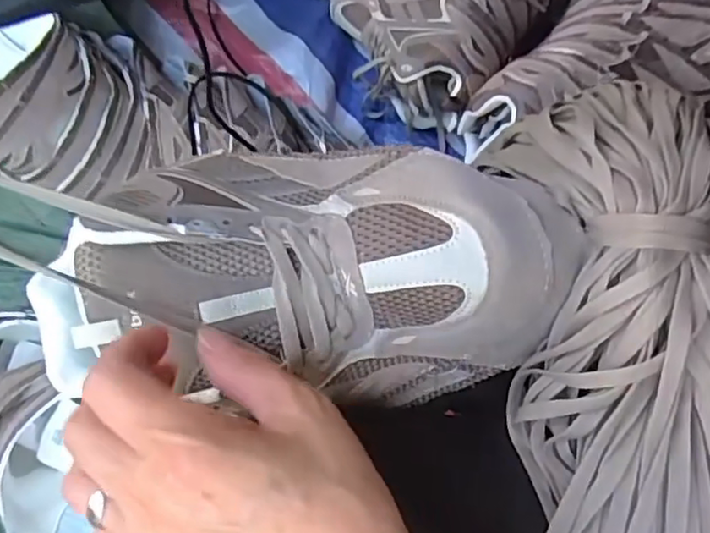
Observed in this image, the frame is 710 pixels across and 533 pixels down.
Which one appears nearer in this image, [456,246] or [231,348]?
[231,348]

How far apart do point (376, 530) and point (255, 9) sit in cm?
86.2

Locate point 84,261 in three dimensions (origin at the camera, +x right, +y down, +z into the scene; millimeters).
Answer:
(-126, -2, 282)

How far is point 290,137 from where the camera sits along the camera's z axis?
71.4cm

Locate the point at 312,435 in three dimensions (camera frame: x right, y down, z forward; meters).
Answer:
(-0.015, 0.058, 0.208)

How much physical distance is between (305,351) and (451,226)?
0.09m

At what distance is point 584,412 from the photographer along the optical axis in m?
0.28

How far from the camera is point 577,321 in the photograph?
0.950 feet

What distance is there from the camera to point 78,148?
0.65 metres

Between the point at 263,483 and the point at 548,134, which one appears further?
the point at 548,134

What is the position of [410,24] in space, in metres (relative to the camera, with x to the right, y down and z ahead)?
(0.064, -0.288, 0.763)

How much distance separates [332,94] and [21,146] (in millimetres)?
397

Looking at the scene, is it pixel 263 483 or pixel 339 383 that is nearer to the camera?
pixel 263 483

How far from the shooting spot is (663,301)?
27.2 centimetres

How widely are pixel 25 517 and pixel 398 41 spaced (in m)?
0.68

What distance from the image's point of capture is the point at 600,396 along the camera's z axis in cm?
27.3

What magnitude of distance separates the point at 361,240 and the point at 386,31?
572mm

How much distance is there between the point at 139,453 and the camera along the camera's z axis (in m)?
0.20

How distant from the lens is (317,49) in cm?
87.1

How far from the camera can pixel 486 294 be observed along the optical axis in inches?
10.97

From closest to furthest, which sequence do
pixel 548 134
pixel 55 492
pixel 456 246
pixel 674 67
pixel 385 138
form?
pixel 456 246 → pixel 548 134 → pixel 55 492 → pixel 674 67 → pixel 385 138

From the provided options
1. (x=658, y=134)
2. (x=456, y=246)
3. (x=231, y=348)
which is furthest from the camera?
(x=658, y=134)

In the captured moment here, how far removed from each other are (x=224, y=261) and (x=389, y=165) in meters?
0.09
